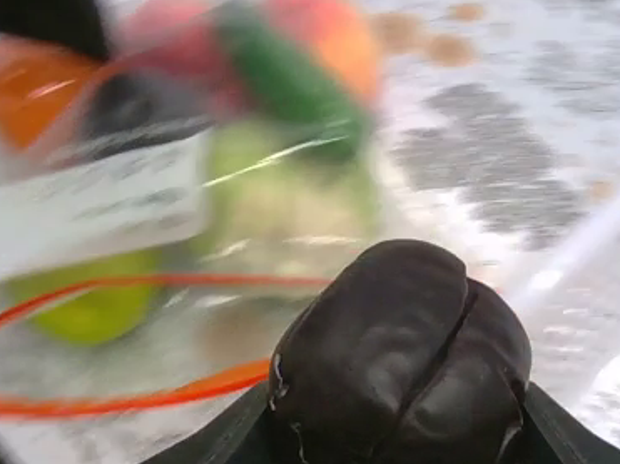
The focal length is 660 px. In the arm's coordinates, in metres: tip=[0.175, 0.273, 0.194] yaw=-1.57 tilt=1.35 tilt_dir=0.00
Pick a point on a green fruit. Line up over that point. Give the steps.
Green fruit: at (92, 319)
Where the gripper would land: (397, 398)
Gap right in the picture ≈ -0.142 m
Gap up in the picture ≈ 0.084 m
Picture right, in the arm's axes = (cos(yaw), sin(yaw)) = (cos(-1.57), sin(-1.57)) = (0.001, -1.000)
Picture up, in the arm's axes = (-sin(yaw), cos(yaw)) = (1.000, 0.001)
Move = gap right × picture right + gap up × picture up = -0.142 × (0.001, -1.000) + 0.084 × (1.000, 0.001) = (0.084, 0.142) m
Goal = tip + move = (0.175, 0.273) + (0.084, 0.142) = (0.259, 0.415) m
Length of the move = √(0.084² + 0.142²) = 0.165 m
Already lined up (within 0.02 m)? 0.165 ≥ 0.02, so no
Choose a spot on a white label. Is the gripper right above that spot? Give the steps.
White label: at (137, 199)
Where the gripper would land: (397, 398)
Gap right in the picture ≈ -0.107 m
Gap up in the picture ≈ 0.112 m
Picture right, in the arm's axes = (cos(yaw), sin(yaw)) = (cos(-1.57), sin(-1.57)) = (0.001, -1.000)
Picture up, in the arm's axes = (-sin(yaw), cos(yaw)) = (1.000, 0.001)
Move = gap right × picture right + gap up × picture up = -0.107 × (0.001, -1.000) + 0.112 × (1.000, 0.001) = (0.112, 0.107) m
Goal = tip + move = (0.175, 0.273) + (0.112, 0.107) = (0.287, 0.380) m
Length of the move = √(0.112² + 0.107²) = 0.155 m
Lined up (within 0.02 m)? 0.155 ≥ 0.02, so no
